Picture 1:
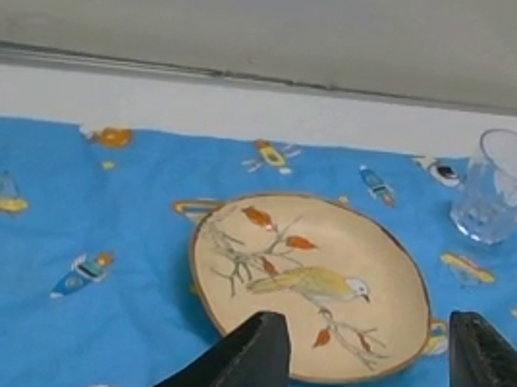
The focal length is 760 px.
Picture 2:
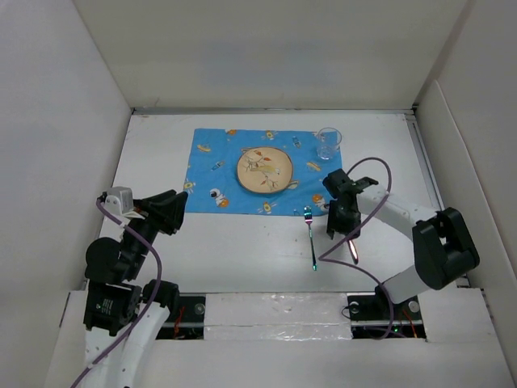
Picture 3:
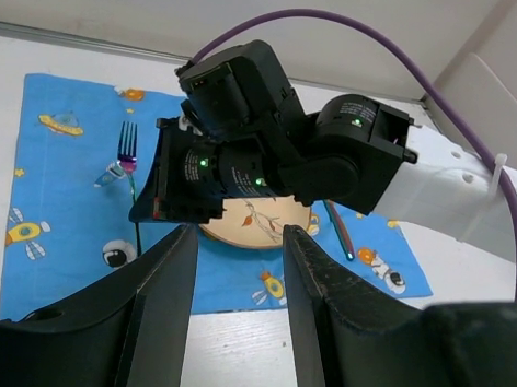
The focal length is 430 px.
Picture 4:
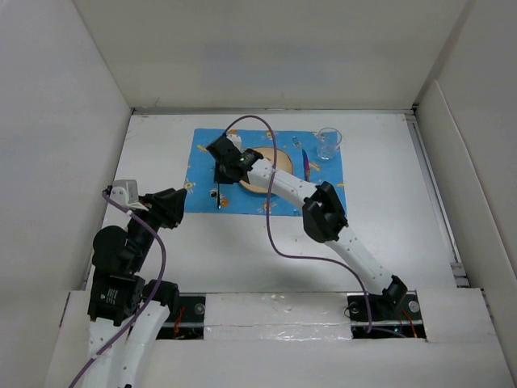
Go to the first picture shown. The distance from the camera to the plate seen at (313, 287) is 60.9 cm.
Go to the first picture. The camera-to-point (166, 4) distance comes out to 77.5 cm.
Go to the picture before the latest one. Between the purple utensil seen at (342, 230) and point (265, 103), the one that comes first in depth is point (265, 103).
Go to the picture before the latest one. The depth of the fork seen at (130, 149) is 55.7 cm.
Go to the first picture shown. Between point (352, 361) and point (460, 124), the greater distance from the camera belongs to point (460, 124).
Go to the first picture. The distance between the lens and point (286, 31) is 83.0 cm.
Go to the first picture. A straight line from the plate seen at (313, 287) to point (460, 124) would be 38.3 cm long.
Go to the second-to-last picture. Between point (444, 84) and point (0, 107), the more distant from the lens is point (444, 84).
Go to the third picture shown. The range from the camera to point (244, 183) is 34.4 cm.
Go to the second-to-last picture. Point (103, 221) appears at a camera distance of 48.4 cm.
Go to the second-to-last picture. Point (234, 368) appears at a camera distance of 44.5 cm.
